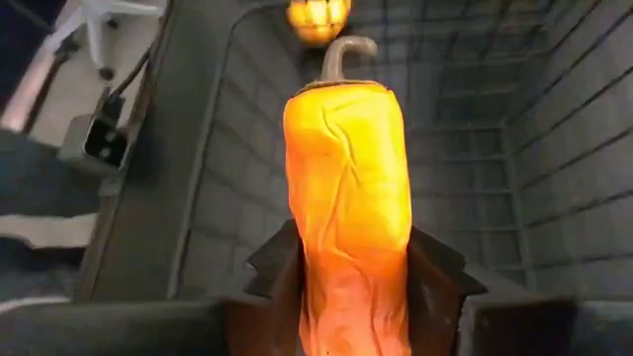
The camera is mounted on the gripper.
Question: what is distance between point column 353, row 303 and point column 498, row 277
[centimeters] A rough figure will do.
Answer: 4

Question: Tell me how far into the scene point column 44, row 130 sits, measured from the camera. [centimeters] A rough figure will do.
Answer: 155

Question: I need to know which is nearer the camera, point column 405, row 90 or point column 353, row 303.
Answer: point column 353, row 303

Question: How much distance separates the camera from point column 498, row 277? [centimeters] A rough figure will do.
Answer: 7

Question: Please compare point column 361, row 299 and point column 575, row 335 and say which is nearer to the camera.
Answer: point column 575, row 335

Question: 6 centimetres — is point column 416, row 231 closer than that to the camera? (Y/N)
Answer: N.

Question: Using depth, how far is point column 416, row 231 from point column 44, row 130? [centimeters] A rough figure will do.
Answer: 203

